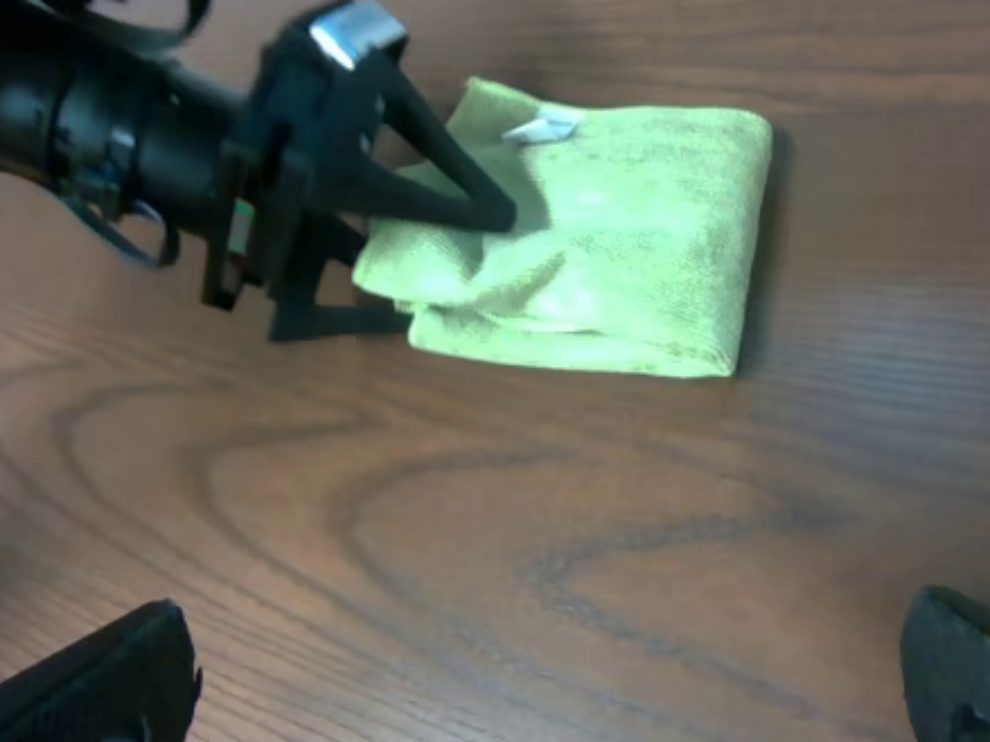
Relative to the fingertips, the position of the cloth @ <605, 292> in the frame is higher.
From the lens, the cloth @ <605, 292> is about 0.266 m away.
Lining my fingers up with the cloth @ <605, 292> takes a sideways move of 0.026 m to the right.
